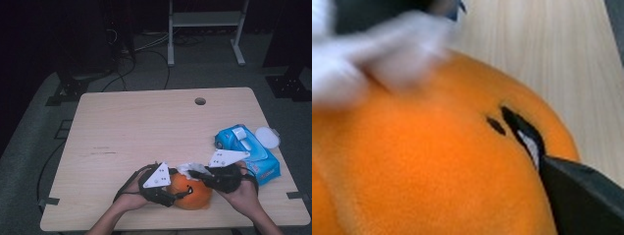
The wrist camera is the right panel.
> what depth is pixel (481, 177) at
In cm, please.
About 8 cm.
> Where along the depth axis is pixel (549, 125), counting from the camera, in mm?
Its depth is about 107 mm.
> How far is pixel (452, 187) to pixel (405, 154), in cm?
I'd say 1 cm.
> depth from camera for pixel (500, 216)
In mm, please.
The depth is 75 mm.
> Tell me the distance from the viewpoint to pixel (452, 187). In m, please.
Its depth is about 0.07 m.
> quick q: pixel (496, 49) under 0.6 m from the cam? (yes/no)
Yes.
